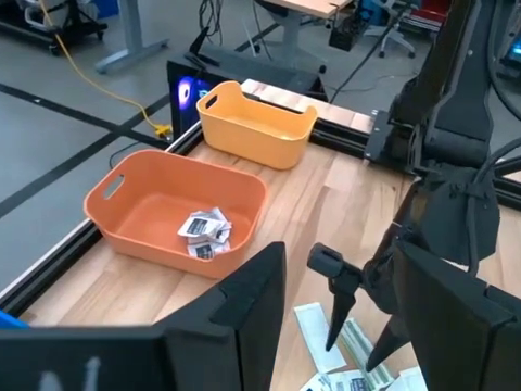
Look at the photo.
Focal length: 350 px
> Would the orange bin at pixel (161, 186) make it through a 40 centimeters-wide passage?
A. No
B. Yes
B
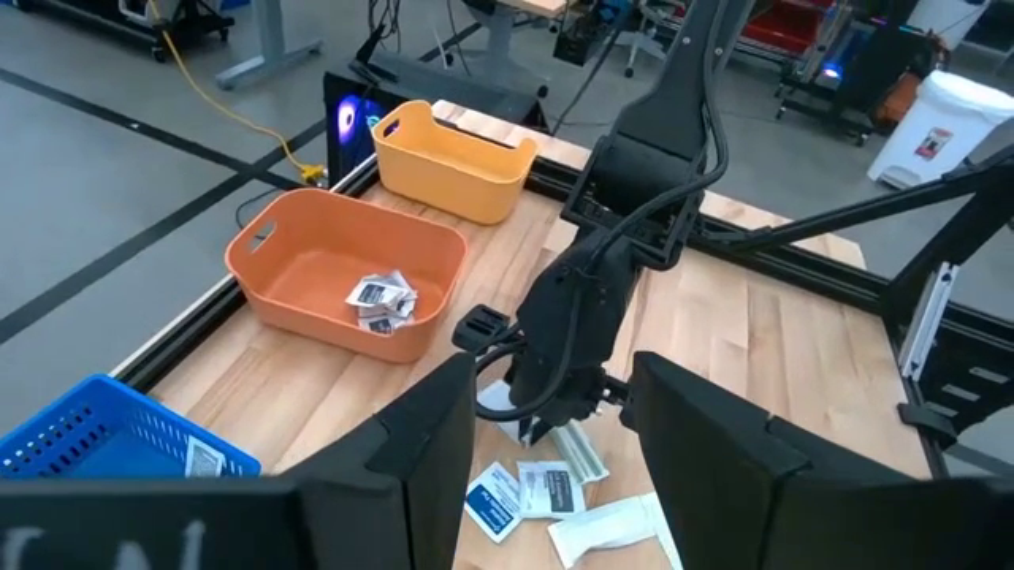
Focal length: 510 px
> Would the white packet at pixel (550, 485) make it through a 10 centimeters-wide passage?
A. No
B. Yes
B
